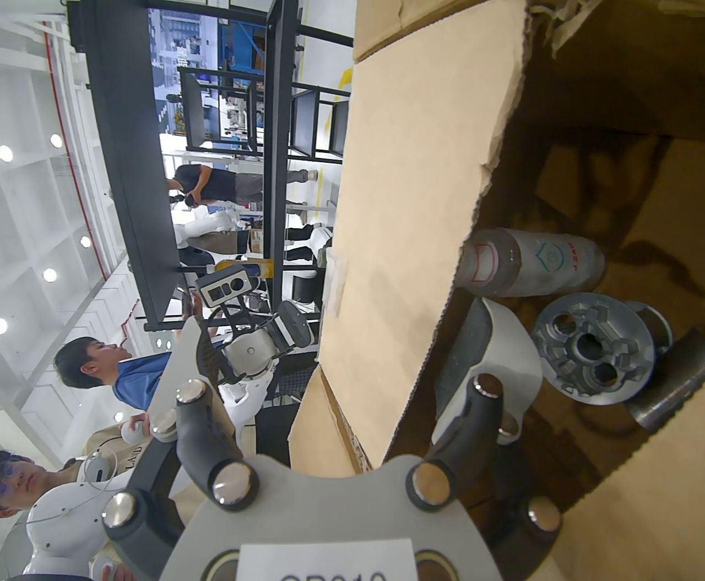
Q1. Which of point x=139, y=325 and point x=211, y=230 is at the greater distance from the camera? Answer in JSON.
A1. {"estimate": "point x=139, y=325"}

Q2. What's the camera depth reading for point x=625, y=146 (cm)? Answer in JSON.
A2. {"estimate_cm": 14.0}

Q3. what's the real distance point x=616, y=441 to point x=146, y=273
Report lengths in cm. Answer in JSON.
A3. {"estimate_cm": 80.0}

